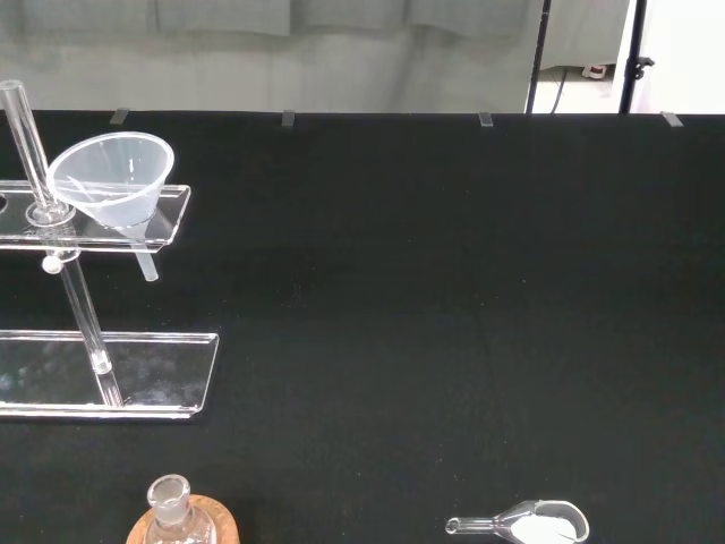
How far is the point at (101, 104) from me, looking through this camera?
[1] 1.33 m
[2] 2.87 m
1
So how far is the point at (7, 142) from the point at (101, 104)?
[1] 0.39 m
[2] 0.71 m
1
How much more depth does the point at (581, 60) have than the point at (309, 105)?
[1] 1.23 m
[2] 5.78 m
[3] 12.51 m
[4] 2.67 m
1
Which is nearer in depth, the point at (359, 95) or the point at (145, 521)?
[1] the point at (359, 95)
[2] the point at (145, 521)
2
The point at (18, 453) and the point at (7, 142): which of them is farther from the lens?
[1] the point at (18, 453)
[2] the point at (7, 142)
2
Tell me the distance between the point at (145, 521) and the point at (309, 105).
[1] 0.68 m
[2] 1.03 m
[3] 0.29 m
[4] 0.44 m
2
